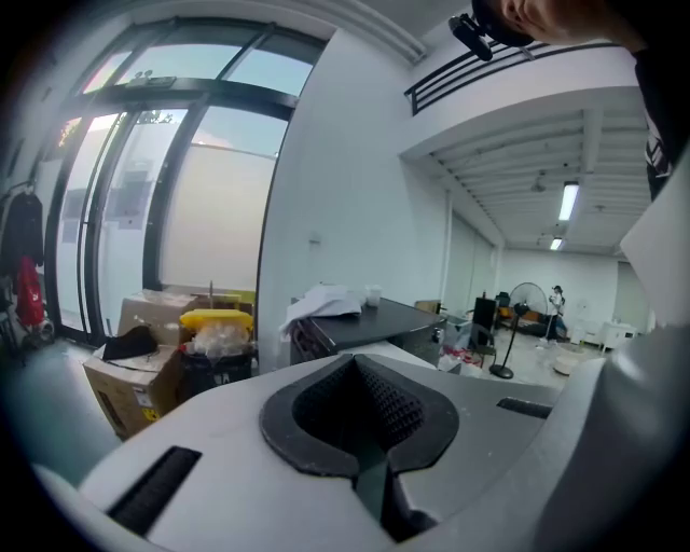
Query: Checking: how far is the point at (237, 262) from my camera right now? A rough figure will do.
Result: about 125 cm
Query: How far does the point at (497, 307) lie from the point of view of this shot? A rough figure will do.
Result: about 251 cm
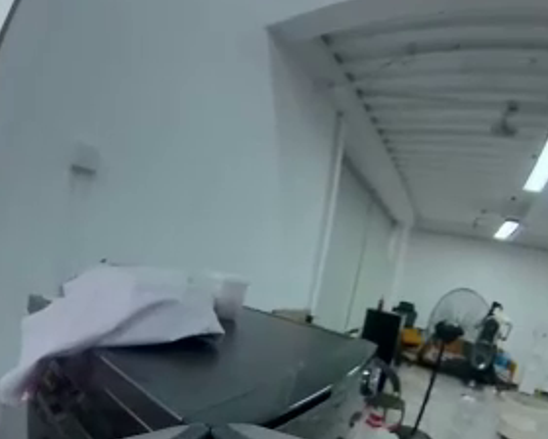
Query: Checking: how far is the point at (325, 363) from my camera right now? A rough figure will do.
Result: about 43 cm
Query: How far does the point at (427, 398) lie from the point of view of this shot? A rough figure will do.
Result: about 236 cm
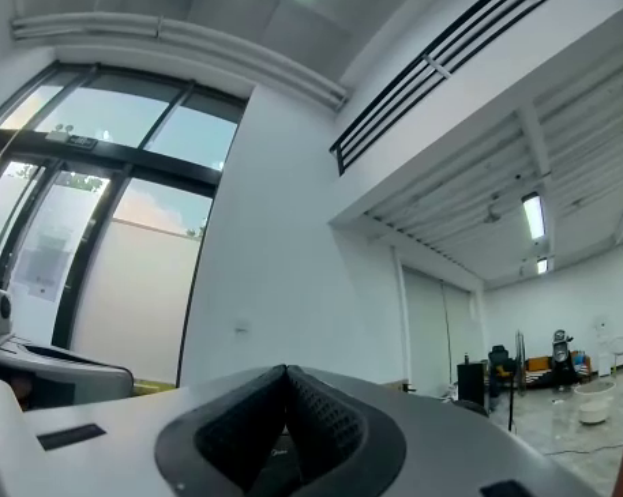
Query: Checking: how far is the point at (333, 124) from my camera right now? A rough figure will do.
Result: about 335 cm
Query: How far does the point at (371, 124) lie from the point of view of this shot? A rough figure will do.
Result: about 233 cm
